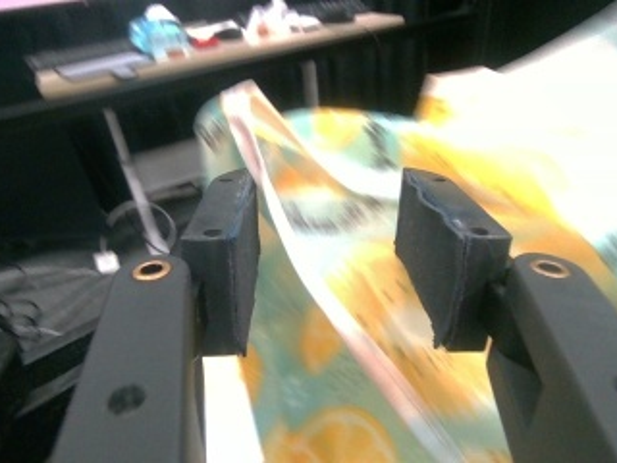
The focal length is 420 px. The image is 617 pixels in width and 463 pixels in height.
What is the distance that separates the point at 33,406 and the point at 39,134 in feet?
5.126

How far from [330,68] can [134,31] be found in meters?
1.116

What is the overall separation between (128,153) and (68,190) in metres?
0.272

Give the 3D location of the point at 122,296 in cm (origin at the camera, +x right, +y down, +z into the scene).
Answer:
(-3.2, 1.1, 7.1)

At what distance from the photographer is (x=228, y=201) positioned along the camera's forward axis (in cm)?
9.7

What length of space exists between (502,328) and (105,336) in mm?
70

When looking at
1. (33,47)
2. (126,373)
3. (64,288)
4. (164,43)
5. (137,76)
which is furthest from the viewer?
(64,288)

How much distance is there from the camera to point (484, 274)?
0.084 metres

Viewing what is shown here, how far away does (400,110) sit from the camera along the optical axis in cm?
231.5

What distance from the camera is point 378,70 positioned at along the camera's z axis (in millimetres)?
2173

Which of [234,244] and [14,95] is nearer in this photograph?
[234,244]

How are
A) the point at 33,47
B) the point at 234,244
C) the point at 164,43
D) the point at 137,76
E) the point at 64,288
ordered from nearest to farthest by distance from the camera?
1. the point at 234,244
2. the point at 137,76
3. the point at 164,43
4. the point at 33,47
5. the point at 64,288

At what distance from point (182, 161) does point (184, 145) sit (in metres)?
0.060

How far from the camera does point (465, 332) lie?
89 mm

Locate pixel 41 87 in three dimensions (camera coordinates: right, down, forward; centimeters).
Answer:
(-59.1, -31.8, 91.2)

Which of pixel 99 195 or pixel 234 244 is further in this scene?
pixel 99 195

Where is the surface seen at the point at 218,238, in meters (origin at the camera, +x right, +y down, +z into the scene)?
(-0.017, 0.001, 0.080)

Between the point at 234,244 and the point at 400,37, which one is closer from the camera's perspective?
the point at 234,244

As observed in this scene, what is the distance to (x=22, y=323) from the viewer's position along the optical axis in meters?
1.374

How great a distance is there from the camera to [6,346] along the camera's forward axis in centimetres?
6.3

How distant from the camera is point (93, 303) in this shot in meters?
1.423

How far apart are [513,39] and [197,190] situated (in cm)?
142.2

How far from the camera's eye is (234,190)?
4.07 inches
